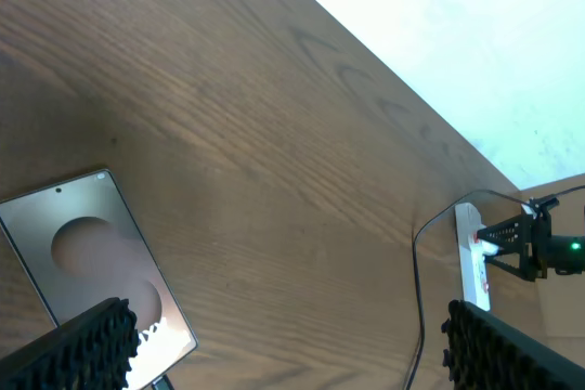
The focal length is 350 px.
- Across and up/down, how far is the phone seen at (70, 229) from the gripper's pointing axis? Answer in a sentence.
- The gripper should go 16.4 centimeters left and 6.0 centimeters down.
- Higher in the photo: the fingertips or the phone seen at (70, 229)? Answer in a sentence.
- The phone seen at (70, 229) is higher in the photo.
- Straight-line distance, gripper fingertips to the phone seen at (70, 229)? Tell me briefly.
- Distance from the fingertips to the phone: 22.6 centimeters.
